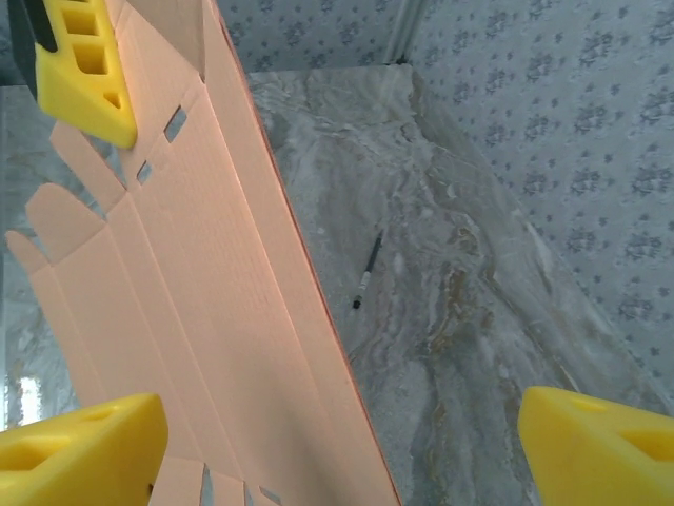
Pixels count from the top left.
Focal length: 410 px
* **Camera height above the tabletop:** 44.6 centimetres
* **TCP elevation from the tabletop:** 35.1 centimetres
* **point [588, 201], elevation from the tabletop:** 8.4 centimetres
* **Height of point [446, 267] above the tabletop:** 0.0 centimetres
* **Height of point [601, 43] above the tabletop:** 23.6 centimetres
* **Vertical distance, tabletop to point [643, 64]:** 24.7 centimetres
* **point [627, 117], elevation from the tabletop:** 19.6 centimetres
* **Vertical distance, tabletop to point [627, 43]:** 25.4 centimetres
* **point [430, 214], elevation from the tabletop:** 0.0 centimetres
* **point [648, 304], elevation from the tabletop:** 5.4 centimetres
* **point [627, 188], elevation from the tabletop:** 13.6 centimetres
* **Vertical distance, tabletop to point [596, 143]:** 14.7 centimetres
